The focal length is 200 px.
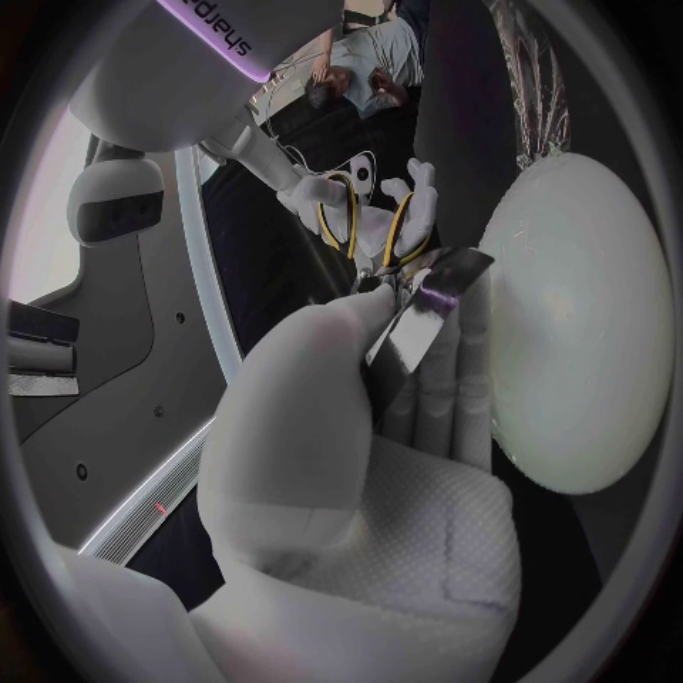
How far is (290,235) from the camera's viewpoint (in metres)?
1.307

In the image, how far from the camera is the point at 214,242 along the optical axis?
1.468 metres

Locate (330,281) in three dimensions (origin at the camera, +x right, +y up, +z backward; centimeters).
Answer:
(-9.5, 34.3, -133.0)

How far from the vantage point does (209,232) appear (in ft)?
4.739

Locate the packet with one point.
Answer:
(431, 308)

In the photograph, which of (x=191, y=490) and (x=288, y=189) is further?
(x=191, y=490)

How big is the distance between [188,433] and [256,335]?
0.912 m

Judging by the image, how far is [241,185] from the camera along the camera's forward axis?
4.121 ft

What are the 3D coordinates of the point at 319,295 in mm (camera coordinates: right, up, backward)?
(-181, 272, -1381)

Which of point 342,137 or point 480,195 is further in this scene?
point 342,137

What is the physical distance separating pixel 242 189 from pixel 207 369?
4.045 feet

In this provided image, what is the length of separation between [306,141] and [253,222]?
64.3 cm

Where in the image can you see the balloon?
[576,335]

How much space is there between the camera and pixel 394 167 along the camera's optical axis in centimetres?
96.8

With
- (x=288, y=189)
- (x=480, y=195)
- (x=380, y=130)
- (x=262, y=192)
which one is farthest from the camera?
(x=262, y=192)

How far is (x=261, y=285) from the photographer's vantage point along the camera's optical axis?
147.3 cm

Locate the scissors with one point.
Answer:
[393, 232]

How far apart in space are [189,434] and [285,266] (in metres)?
1.362

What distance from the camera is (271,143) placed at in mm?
349

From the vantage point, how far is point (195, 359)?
1318 mm
